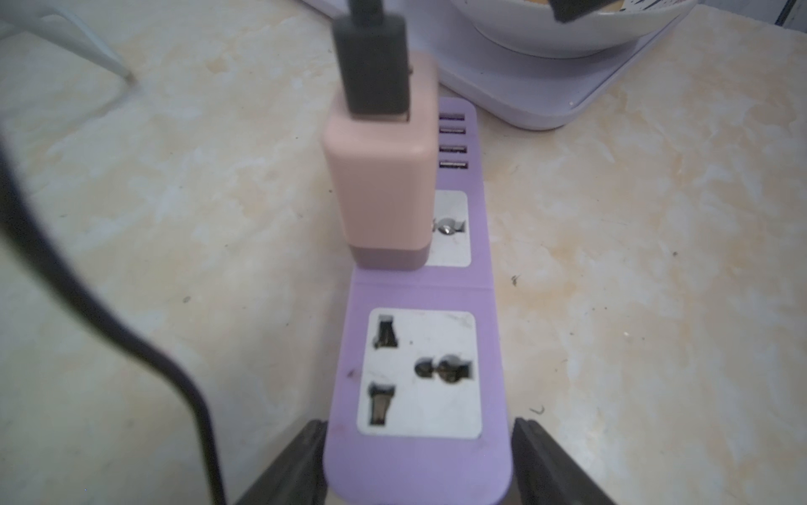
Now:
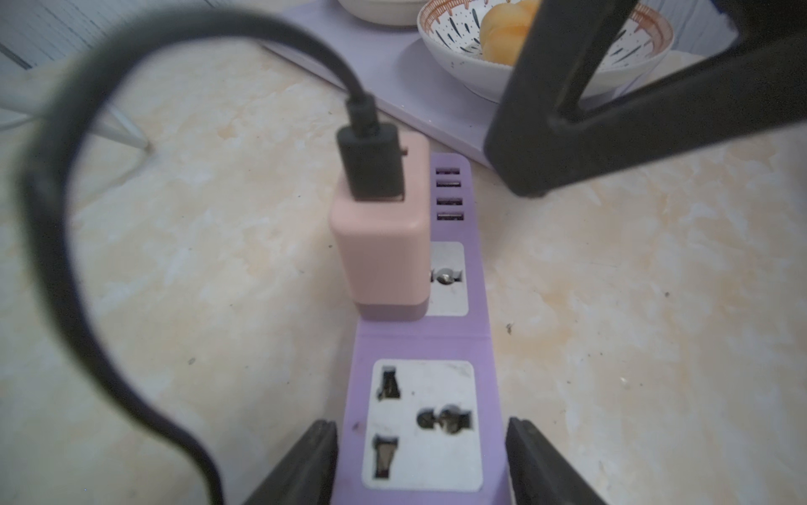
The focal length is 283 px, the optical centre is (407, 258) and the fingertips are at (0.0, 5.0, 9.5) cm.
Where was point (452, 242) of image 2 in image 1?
[455, 191]
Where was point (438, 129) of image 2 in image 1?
[446, 71]
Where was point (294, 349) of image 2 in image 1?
[294, 291]
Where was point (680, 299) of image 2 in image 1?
[688, 259]
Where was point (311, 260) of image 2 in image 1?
[310, 204]
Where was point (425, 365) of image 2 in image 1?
[424, 314]
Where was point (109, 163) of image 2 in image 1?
[87, 92]
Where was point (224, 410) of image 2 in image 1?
[221, 348]
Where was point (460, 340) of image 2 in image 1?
[461, 291]
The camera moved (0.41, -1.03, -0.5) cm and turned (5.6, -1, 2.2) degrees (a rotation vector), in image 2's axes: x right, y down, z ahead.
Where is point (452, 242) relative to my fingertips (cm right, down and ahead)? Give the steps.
Match in image 1: (455, 191)
Lens distortion: small, but non-square pixels can throw off triangulation
Depth by eye ≈ 11.3 cm
Right of the camera = (x - centre x) * depth / focal length = (452 - 407) * 11.3 / 283 = 1.8 cm
Down from the camera = (y - centre y) * depth / focal length = (242 - 258) * 11.3 / 283 = -0.6 cm
From the fingertips = (right, down, depth) - fingertips = (1.8, -0.6, 11.3) - (0.0, 5.0, 9.5) = (1.8, -5.6, 1.8) cm
Between the fingers? no
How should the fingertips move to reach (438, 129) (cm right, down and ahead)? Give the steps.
Match in image 1: (446, 71)
Lens distortion: small, but non-square pixels can throw off triangulation
Depth by eye ≈ 19.6 cm
Right of the camera ≈ 2.1 cm
Down from the camera ≈ -8.4 cm
From the fingertips = (right, down, depth) - fingertips = (2.1, -8.4, 19.6) - (0.0, 5.0, 9.5) = (2.1, -13.4, 10.1) cm
Between the fingers? no
